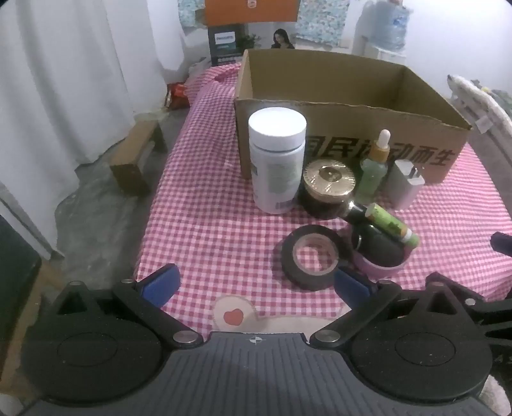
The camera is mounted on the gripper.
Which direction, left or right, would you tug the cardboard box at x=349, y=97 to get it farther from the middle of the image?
Right
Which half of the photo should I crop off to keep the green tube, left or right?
Left
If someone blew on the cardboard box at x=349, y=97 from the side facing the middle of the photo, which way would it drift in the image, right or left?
Right
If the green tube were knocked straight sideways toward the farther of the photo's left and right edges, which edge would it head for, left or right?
Left
